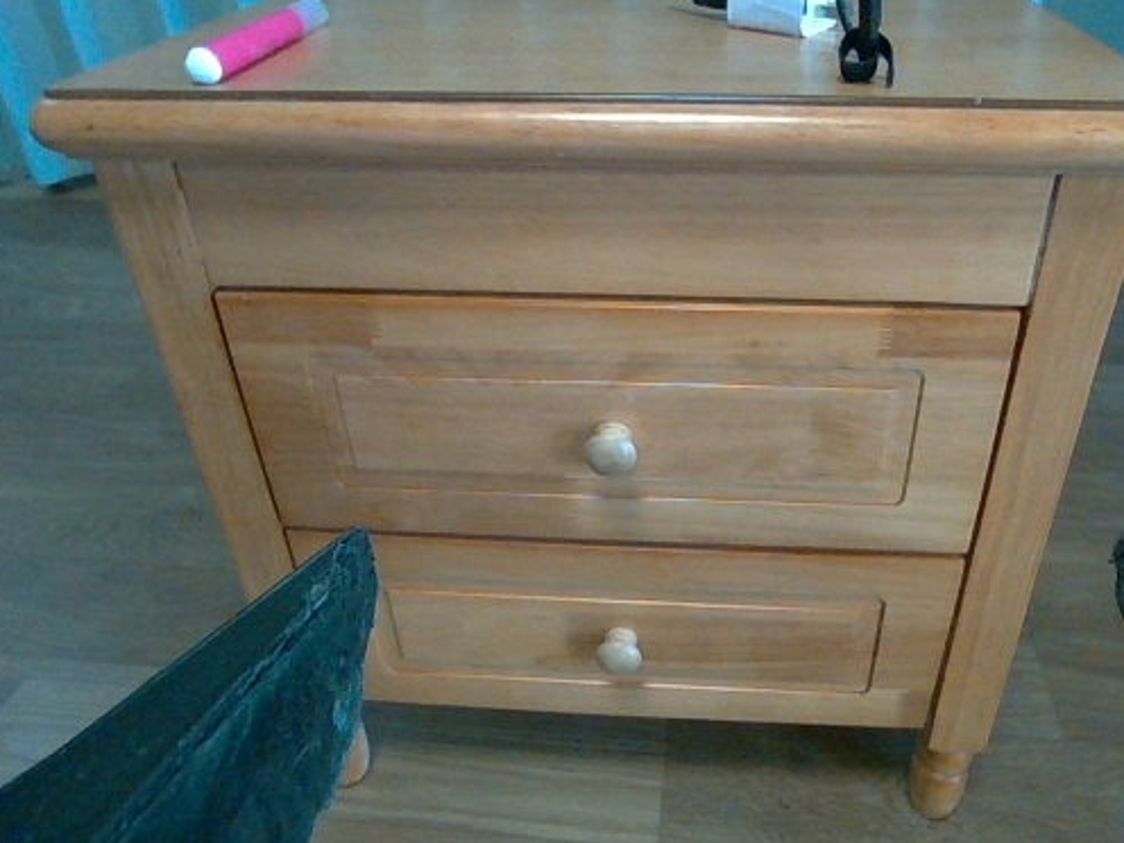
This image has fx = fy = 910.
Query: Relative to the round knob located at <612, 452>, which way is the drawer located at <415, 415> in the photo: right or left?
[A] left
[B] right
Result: A
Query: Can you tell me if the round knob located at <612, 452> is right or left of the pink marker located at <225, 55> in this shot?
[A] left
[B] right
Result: B
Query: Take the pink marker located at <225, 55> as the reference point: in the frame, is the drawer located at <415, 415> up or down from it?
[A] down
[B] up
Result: A
